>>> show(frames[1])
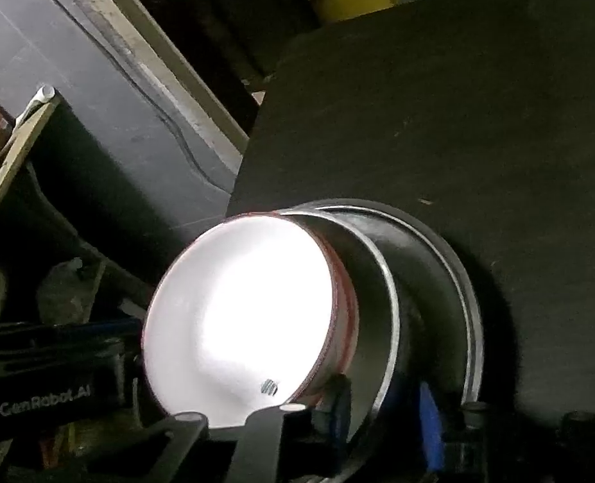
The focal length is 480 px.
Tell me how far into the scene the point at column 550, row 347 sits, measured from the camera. About 173 millimetres.
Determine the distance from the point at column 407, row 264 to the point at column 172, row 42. About 770 millimetres.
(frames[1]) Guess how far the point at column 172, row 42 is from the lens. About 795 millimetres.
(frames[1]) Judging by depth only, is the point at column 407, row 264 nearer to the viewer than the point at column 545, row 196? Yes.
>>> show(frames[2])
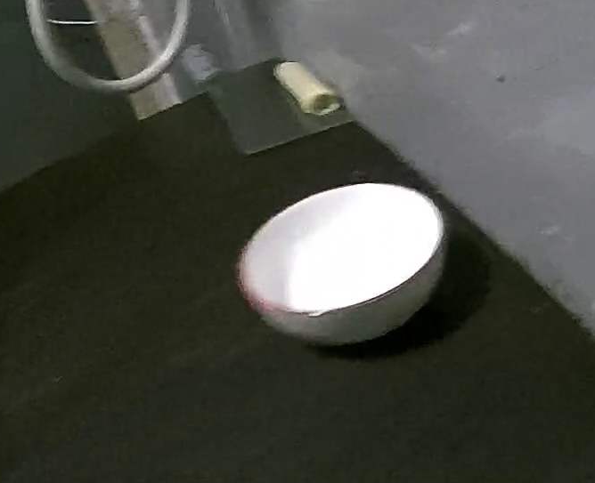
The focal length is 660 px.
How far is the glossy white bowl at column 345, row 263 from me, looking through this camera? About 274 millimetres.
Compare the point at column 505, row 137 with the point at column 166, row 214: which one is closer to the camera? The point at column 505, row 137.
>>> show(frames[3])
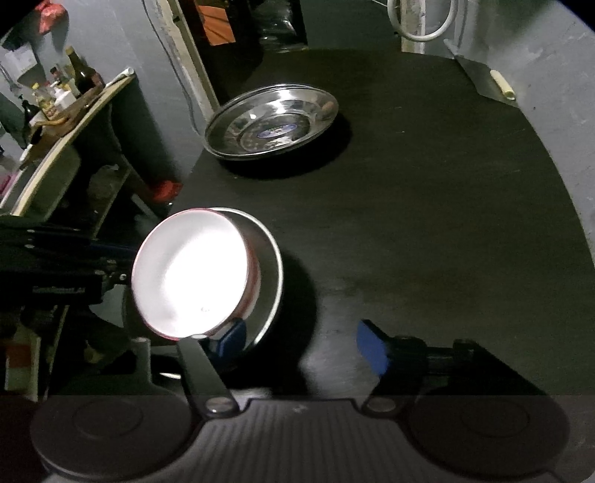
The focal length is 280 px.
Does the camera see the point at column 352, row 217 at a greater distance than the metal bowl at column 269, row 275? Yes.
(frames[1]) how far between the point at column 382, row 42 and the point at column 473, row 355 About 287 millimetres.
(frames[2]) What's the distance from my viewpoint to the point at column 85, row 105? About 1171 millimetres.
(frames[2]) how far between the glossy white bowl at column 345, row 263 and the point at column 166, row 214 About 180 millimetres.
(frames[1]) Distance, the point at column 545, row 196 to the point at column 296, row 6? About 1427 millimetres.
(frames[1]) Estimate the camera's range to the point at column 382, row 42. About 355 millimetres.
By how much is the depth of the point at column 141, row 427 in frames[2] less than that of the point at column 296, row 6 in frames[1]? 1149 millimetres.
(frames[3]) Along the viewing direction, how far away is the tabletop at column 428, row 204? About 232 millimetres.
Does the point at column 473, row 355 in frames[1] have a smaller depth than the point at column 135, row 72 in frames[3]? Yes.
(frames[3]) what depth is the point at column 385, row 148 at About 275 millimetres.
